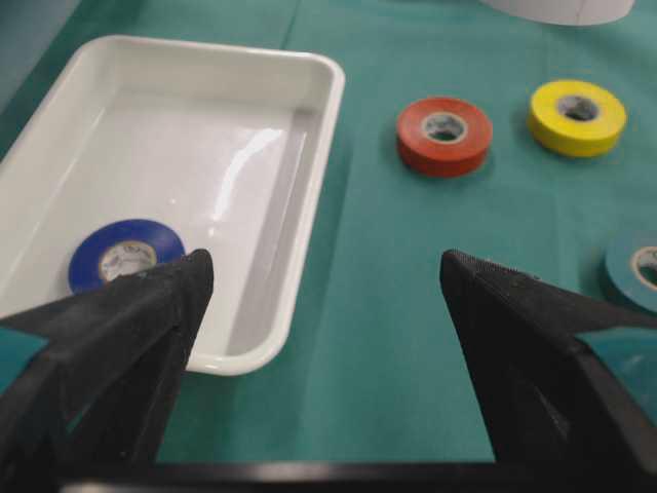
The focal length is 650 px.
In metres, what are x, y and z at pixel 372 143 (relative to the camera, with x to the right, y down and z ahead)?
(0.044, -0.080, 0.529)

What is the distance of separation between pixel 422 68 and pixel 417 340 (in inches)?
11.07

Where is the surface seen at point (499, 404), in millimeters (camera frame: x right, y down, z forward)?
(36, 32, 131)

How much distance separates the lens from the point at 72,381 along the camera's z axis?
0.09 metres

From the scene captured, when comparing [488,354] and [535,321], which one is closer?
[535,321]

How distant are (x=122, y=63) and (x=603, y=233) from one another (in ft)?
1.34

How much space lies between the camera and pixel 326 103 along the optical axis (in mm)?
503

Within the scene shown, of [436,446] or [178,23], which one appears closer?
[436,446]

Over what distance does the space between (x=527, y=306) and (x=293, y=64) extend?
0.45 meters

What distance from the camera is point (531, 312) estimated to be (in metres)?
0.11

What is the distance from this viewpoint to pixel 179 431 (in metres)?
0.38

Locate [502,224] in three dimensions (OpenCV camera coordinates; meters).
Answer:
(0.134, -0.013, 0.474)

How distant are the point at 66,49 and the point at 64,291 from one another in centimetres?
27.7

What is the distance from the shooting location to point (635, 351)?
0.307 feet

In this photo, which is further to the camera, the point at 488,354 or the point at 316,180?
the point at 316,180

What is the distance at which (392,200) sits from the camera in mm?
490

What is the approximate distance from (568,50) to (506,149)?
0.504 feet

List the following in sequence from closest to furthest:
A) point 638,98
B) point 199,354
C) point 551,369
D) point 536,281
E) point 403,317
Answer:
point 551,369, point 536,281, point 199,354, point 403,317, point 638,98

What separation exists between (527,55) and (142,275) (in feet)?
1.79

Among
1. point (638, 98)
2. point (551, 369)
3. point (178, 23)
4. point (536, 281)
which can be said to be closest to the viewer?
point (551, 369)

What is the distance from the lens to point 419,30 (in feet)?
2.05

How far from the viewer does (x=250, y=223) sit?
0.48m

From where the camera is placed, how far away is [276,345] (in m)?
0.37
